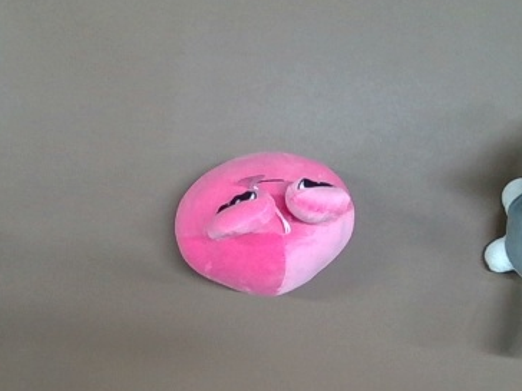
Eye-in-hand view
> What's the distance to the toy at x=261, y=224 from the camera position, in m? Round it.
0.48 metres
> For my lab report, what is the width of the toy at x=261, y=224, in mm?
174 millimetres
